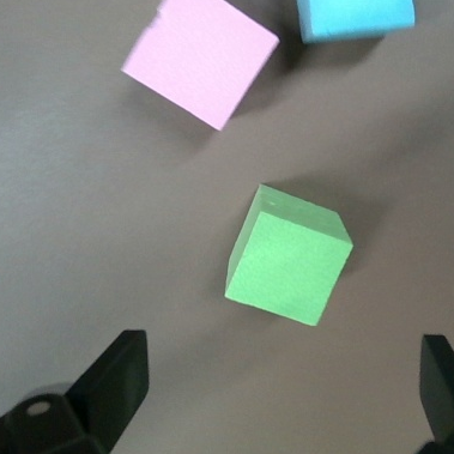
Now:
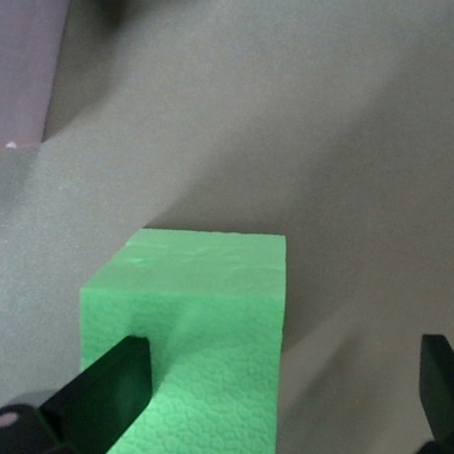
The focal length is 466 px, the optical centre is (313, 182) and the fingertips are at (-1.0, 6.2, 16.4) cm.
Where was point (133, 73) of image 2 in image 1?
[288, 98]
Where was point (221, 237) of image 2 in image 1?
[306, 203]
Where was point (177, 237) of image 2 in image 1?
[285, 196]
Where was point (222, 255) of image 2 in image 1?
[313, 214]
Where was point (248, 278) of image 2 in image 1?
[333, 230]
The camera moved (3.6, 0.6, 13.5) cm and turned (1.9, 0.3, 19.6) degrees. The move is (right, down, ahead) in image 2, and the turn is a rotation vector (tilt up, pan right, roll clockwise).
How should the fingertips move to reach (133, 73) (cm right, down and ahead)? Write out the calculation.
Same point in image 1: (288, 98)
Lens distortion: small
With the camera's turn undone = (288, 98) rotated by (-1.9, -0.3, -19.6) degrees = (262, 127)
Shift in x = 262 - 133 = 129 px
Pixels from centre = 262 - 313 = -51 px
Depth = (focal length * move right - pixels from centre * move ahead) / shift = (466 * 3.6 - (-51) * 13.5) / 129 = (1677.6 - (-688.5)) / 129 = 2366.1 / 129 = 18.3 cm
Right of the camera = (x - centre x) * depth / focal length = (133 - 313) * 18.3 / 466 = -7.1 cm
Down from the camera = (y - centre y) * depth / focal length = (73 - 182) * 18.3 / 466 = -4.3 cm
Offset = (right, down, depth) - fingertips = (-7.1, -4.3, 18.3) - (-1.0, 6.2, 16.4) = (-6.1, -10.5, 1.9) cm
Between the fingers? no
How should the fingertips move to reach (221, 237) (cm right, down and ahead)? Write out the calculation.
Same point in image 1: (306, 203)
Lens distortion: small
With the camera's turn undone = (306, 203) rotated by (-1.9, -0.3, -19.6) degrees = (314, 220)
Shift in x = 314 - 221 = 93 px
Pixels from centre = 314 - 313 = 1 px
Depth = (focal length * move right - pixels from centre * move ahead) / shift = (466 * 3.6 - 1 * 13.5) / 93 = (1677.6 - 13.5) / 93 = 1664.1 / 93 = 17.9 cm
Right of the camera = (x - centre x) * depth / focal length = (221 - 313) * 17.9 / 466 = -3.5 cm
Down from the camera = (y - centre y) * depth / focal length = (237 - 182) * 17.9 / 466 = 2.1 cm
Offset = (right, down, depth) - fingertips = (-3.5, 2.1, 17.9) - (-1.0, 6.2, 16.4) = (-2.5, -4.1, 1.5) cm
Between the fingers? no
